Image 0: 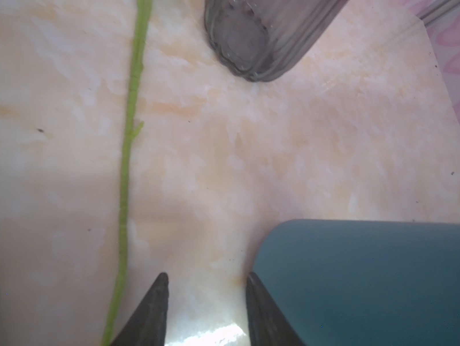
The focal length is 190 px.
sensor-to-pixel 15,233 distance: 8.7 centimetres
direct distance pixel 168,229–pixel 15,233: 8.0 centimetres
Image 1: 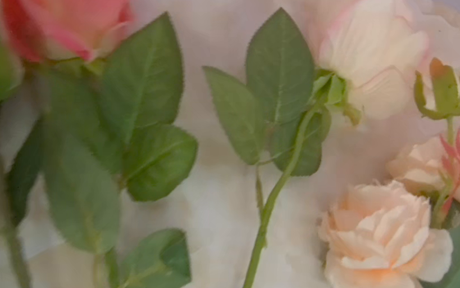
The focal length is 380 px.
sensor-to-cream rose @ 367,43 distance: 20.6 centimetres
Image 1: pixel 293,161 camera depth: 20.9 centimetres
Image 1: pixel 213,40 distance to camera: 23.7 centimetres
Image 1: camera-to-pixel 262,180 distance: 22.3 centimetres
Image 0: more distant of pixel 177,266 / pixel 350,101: Pixel 350,101
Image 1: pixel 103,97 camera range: 19.0 centimetres
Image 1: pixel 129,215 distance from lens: 20.2 centimetres
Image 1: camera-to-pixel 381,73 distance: 20.9 centimetres
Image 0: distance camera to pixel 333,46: 30.0 centimetres
